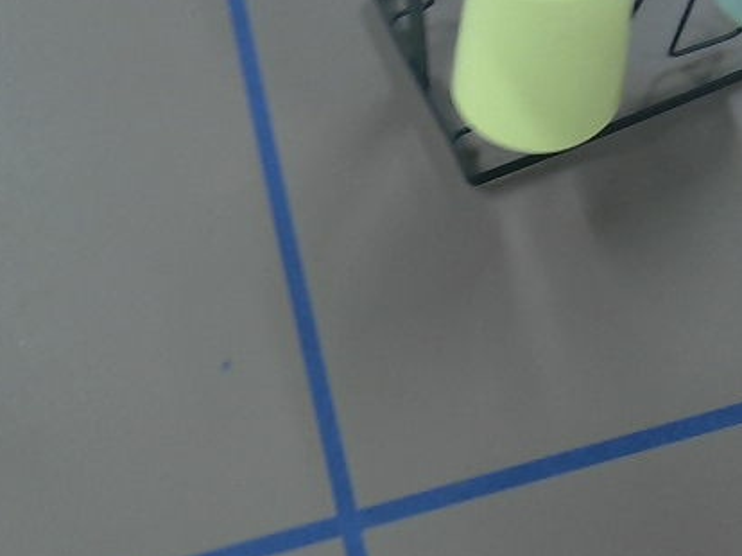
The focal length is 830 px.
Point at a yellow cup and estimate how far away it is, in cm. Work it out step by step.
Location: (543, 31)
Opposite edges: (464, 4), (627, 27)
Size in the image = sqrt((627 - 464)^2 + (27 - 4)^2) = 165 px
True size ≈ 6.3 cm
Distance = focal length * true size / size in the image = 830 * 6.3 / 165 = 31.7 cm
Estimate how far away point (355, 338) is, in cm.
43.2
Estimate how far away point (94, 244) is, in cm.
44.4
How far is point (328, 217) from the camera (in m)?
0.45
